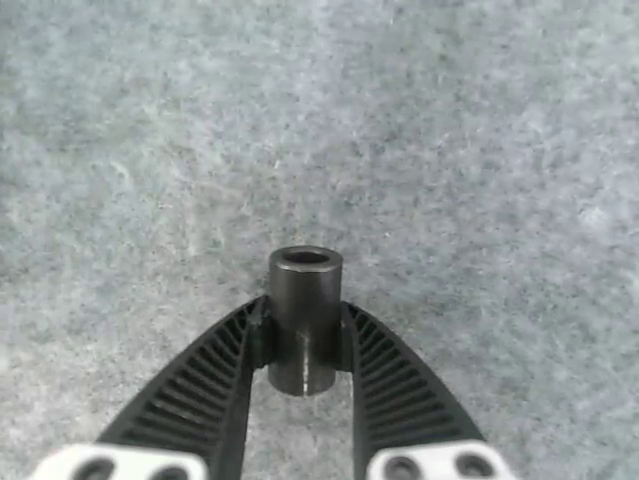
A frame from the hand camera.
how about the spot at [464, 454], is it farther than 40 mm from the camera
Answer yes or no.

yes

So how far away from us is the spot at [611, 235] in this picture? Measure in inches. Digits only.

5.4

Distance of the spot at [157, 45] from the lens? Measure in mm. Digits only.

146

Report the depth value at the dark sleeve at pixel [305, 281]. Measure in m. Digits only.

0.114

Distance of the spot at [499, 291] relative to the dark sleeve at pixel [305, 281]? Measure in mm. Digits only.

64

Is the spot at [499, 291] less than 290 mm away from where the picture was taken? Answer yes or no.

yes

